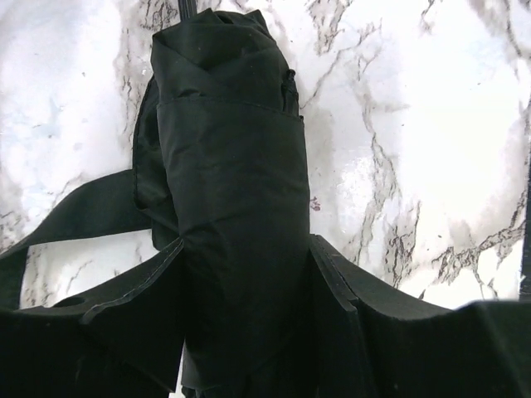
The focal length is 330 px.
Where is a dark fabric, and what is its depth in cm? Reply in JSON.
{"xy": [231, 128], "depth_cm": 11.2}
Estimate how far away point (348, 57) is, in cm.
17.0
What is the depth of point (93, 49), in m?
0.17
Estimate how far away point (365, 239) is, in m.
0.16
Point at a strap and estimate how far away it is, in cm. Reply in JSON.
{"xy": [100, 209], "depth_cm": 15.8}
